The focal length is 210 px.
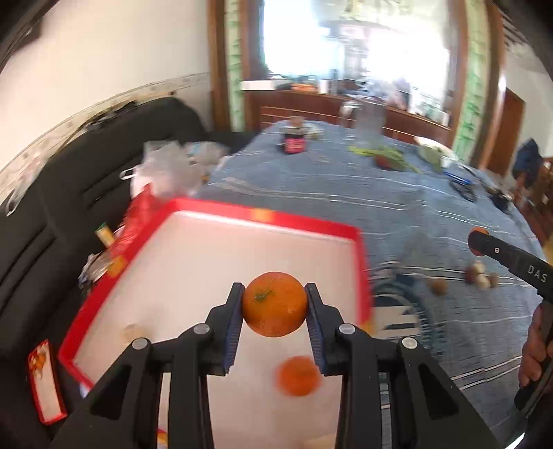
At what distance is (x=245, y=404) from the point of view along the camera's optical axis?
0.404ft

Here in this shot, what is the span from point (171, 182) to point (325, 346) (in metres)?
0.708

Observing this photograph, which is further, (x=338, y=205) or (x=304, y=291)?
(x=338, y=205)

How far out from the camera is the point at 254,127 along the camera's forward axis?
4.050 feet

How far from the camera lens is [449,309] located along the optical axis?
180 millimetres

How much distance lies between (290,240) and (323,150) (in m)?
0.322

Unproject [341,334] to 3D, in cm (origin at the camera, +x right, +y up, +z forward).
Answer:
(2.6, -3.9, 7.2)

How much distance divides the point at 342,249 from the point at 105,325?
28.3 cm

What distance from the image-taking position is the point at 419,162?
1.580ft

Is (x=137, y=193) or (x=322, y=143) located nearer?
(x=322, y=143)

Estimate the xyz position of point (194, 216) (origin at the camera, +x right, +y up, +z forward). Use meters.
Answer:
(-0.113, 0.024, 0.285)

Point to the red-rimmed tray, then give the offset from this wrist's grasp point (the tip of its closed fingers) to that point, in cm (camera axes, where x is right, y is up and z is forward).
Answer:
(262, 215), offset (-1.5, 5.7, 13.7)

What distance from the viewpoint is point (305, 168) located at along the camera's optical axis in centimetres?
40.7

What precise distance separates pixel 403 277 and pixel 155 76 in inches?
60.17

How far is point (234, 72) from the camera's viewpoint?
1102 mm

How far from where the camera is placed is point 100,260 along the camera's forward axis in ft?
2.010

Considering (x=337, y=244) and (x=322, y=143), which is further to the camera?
(x=322, y=143)

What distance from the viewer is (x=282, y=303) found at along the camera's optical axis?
9.8cm
